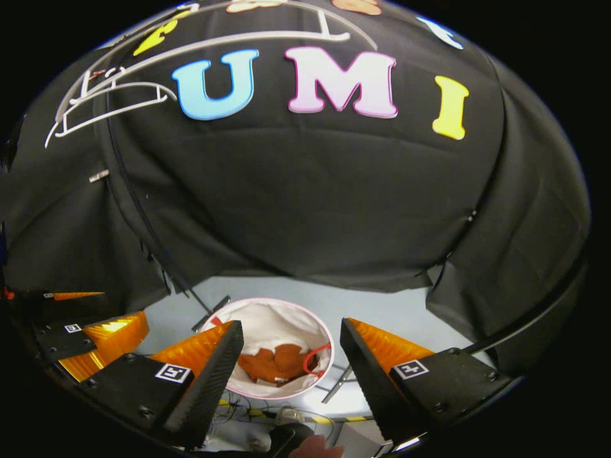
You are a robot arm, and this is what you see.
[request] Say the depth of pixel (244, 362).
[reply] 524 mm.
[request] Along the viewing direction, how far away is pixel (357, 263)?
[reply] 969 mm.
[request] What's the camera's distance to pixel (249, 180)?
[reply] 695 mm.
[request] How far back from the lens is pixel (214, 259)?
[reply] 1029 mm.
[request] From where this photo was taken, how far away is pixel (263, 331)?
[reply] 592 mm.
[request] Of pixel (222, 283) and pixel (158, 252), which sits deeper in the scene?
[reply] Pixel (222, 283).
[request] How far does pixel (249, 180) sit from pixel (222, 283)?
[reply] 763 mm.
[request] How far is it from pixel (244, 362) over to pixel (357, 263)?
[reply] 712 mm.
